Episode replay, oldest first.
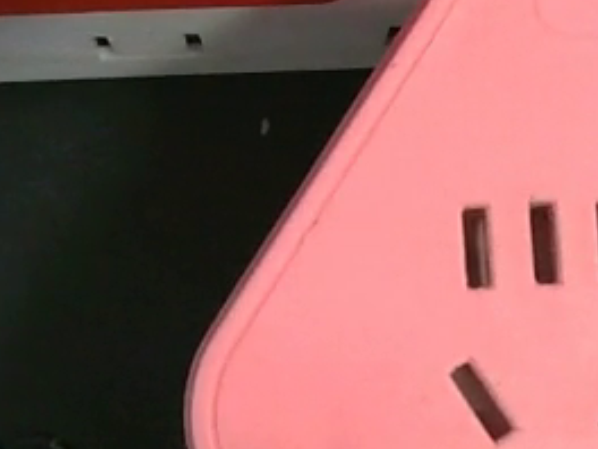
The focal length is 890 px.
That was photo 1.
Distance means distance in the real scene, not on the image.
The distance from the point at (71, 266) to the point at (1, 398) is 2 centimetres.
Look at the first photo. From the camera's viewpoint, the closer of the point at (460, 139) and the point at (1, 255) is the point at (460, 139).
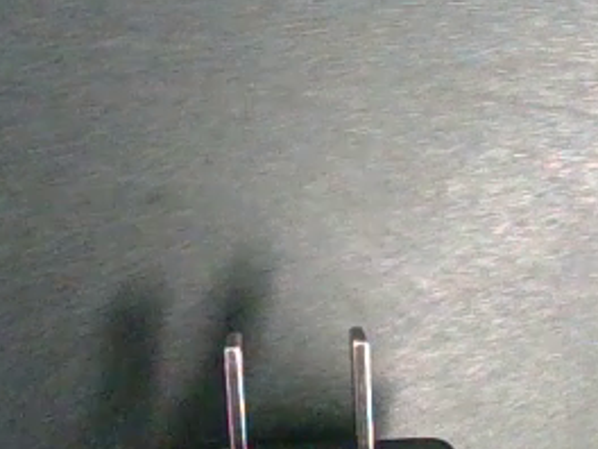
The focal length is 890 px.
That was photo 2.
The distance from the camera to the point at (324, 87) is 10 centimetres.
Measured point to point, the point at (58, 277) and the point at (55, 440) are 2 centimetres apart.
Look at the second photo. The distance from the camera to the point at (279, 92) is 10 centimetres.
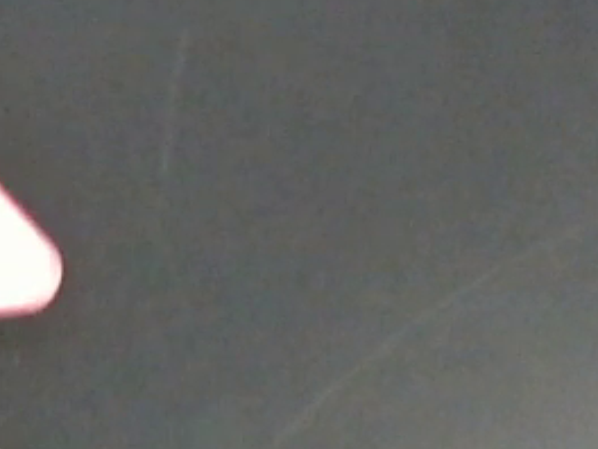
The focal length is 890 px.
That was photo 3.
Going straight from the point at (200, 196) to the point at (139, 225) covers 3 centimetres.
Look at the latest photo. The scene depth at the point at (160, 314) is 35 centimetres.
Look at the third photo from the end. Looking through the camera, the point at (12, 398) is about 14 centimetres away.
